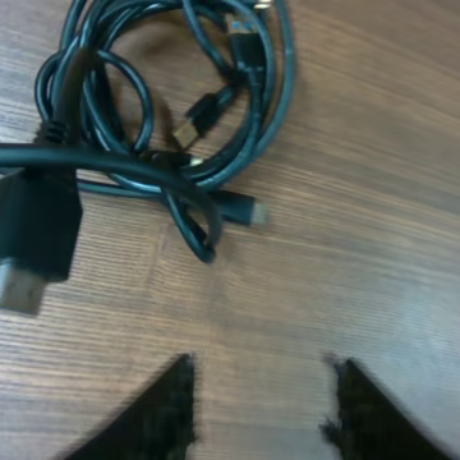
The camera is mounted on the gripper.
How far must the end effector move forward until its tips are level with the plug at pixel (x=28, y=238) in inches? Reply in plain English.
The plug at pixel (x=28, y=238) is 0.5 inches ahead.

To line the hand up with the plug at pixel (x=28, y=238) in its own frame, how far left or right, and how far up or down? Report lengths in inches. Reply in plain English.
It's 2.2 inches left and 1.2 inches up.

